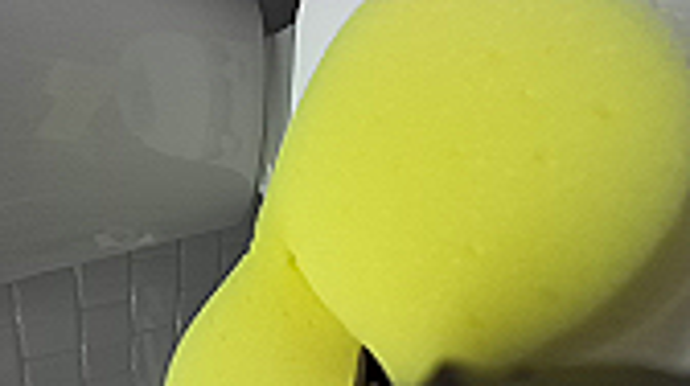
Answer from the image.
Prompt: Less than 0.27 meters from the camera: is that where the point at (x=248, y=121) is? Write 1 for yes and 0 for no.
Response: 0

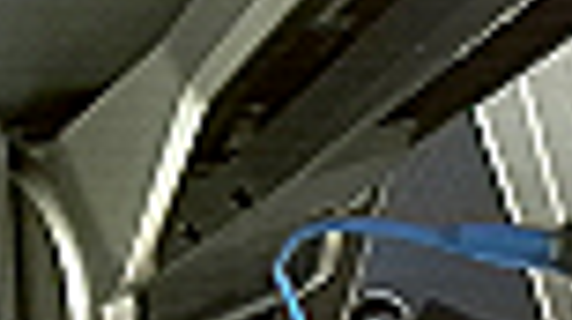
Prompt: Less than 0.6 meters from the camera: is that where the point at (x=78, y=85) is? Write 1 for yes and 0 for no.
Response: 1

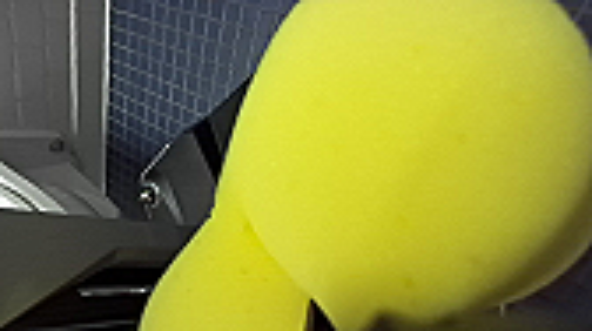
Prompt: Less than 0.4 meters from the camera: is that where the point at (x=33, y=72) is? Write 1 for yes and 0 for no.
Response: 0

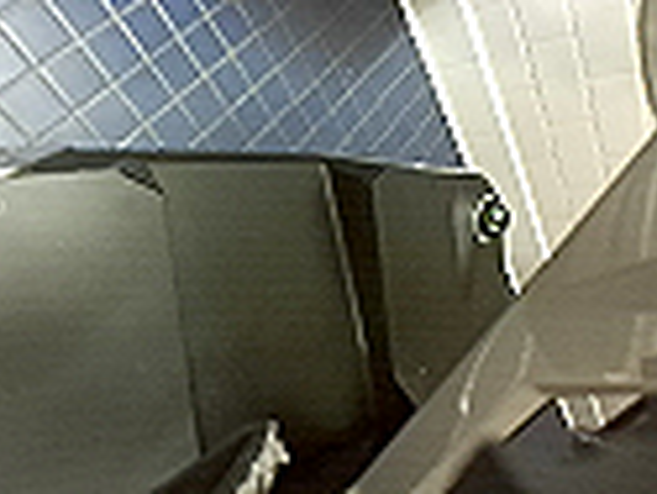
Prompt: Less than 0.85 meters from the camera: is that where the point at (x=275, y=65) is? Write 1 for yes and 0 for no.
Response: 1

